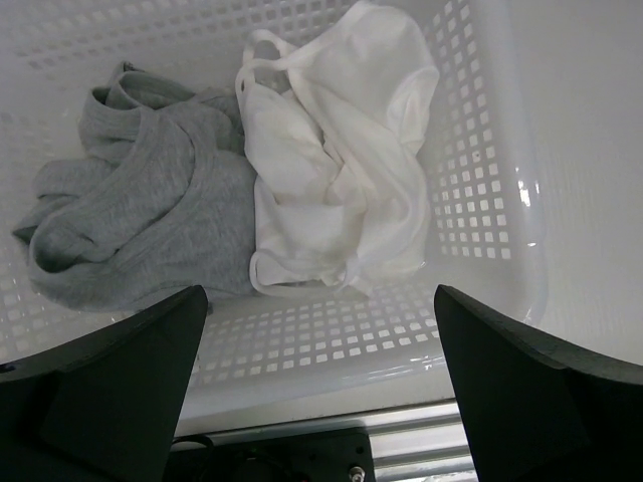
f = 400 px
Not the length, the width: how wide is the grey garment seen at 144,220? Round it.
0.13 m, roughly.
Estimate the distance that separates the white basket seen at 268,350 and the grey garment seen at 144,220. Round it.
Straight line: 0.11 m.
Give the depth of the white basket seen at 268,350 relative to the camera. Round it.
Approximately 0.26 m.
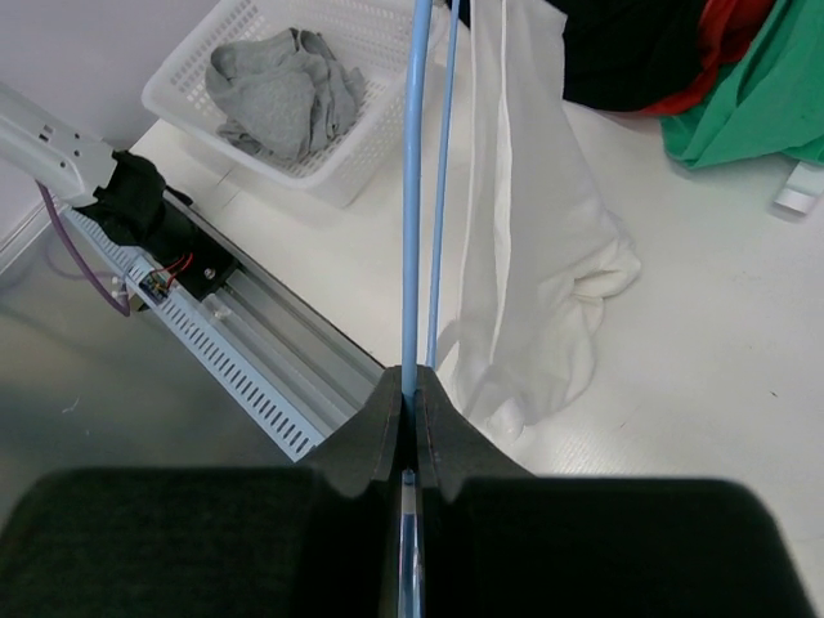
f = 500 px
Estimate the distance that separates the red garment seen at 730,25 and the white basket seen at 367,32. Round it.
Straight line: 0.41 m.
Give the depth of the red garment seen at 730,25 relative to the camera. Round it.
Approximately 0.41 m.
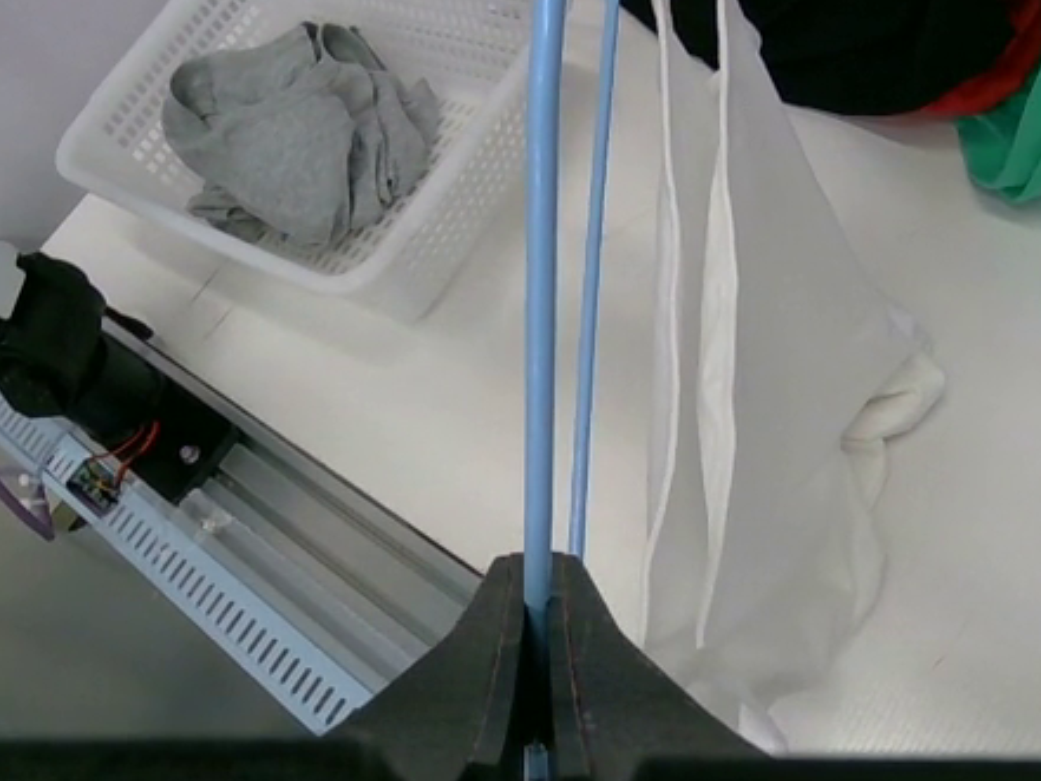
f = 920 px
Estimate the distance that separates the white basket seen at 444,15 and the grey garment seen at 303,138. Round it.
Straight line: 0.14 m.
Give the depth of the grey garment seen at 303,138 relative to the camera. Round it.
Approximately 0.65 m.
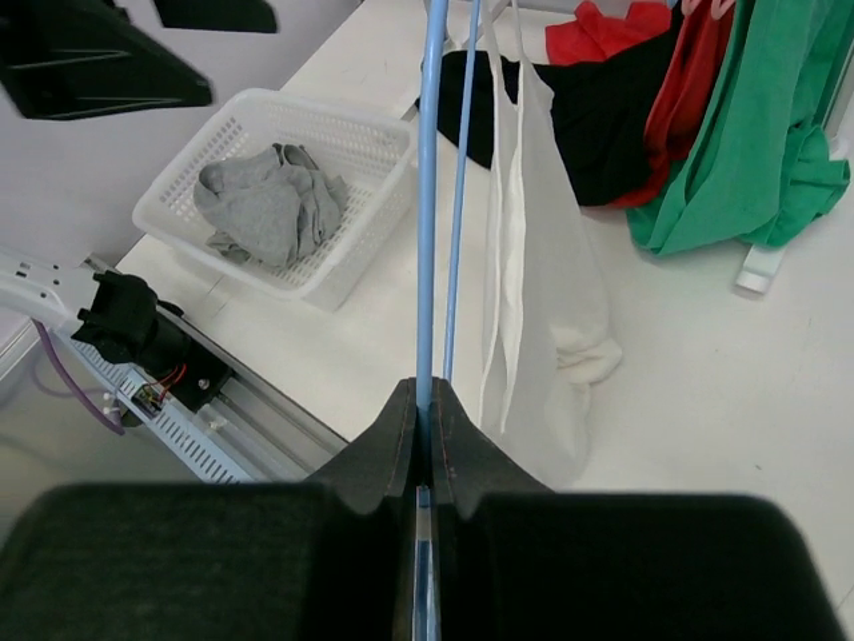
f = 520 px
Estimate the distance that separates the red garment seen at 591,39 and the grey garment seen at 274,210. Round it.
Straight line: 0.51 m.
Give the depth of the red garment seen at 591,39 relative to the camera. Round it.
Approximately 0.73 m.
